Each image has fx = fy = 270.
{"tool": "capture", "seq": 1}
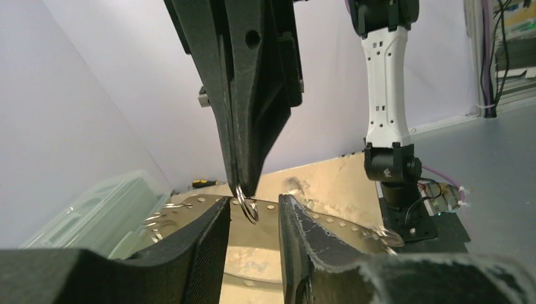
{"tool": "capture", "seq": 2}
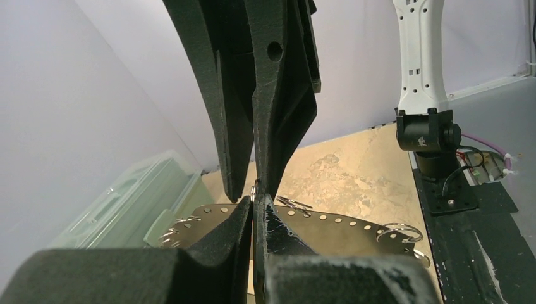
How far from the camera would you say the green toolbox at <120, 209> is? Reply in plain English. From the viewpoint of this photo, the green toolbox at <120, 209> is 57.9 centimeters away.
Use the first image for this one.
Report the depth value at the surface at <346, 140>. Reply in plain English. Seen from the camera, the surface at <346, 140> lies at a depth of 80.9 centimeters.
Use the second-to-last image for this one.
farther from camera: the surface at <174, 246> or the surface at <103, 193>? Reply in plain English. In terms of distance to the camera, between the surface at <174, 246> and the surface at <103, 193> the larger belongs to the surface at <103, 193>.
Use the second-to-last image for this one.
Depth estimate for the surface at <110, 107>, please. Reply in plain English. The surface at <110, 107> appears at a camera distance of 88.0 centimeters.
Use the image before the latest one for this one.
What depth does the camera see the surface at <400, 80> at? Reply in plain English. The depth of the surface at <400, 80> is 44.9 centimeters.
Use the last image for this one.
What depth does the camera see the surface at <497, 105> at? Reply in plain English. Measured from the camera, the surface at <497, 105> is 58.8 centimeters away.
